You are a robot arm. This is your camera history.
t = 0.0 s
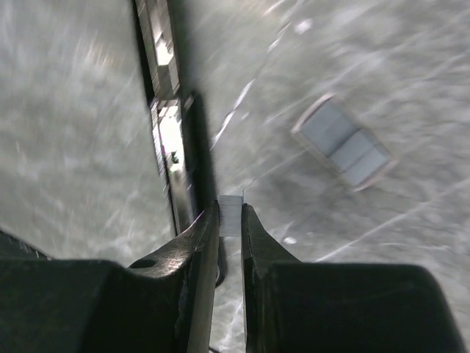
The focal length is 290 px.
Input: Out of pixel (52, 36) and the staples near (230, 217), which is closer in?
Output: The staples near (230, 217)
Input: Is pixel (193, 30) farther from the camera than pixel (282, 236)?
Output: No
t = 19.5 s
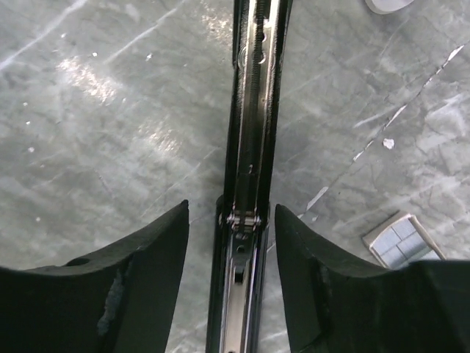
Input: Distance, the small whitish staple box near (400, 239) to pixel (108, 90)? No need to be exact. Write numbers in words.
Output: Nineteen centimetres
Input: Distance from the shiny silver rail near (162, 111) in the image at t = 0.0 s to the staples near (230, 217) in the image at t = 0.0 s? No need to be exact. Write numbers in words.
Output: Seven centimetres
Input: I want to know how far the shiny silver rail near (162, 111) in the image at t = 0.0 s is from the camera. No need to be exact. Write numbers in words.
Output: Sixteen centimetres
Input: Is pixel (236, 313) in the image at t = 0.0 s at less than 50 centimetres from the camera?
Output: Yes
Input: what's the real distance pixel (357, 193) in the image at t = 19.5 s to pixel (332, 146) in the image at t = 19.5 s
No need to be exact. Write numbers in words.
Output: Three centimetres
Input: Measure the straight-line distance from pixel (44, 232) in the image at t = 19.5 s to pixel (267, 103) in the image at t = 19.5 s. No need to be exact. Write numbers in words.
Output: Sixteen centimetres
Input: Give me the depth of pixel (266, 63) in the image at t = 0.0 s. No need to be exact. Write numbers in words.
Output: Seventeen centimetres
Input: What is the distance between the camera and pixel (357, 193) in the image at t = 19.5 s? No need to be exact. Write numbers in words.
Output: Seventeen centimetres
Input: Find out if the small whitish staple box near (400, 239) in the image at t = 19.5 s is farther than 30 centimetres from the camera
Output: No
